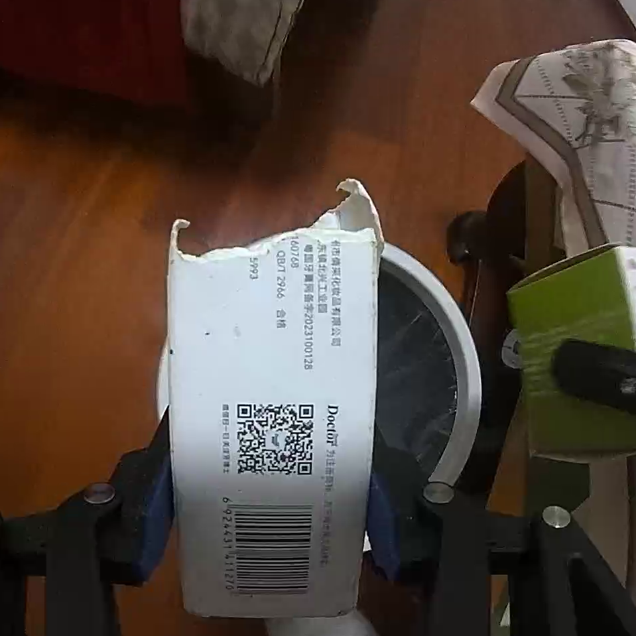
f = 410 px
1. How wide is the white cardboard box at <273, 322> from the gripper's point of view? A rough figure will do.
2 inches
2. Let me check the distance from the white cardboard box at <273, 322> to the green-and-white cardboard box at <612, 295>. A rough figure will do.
5 inches or so.
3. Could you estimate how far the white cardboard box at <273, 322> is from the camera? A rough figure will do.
Around 4 inches.
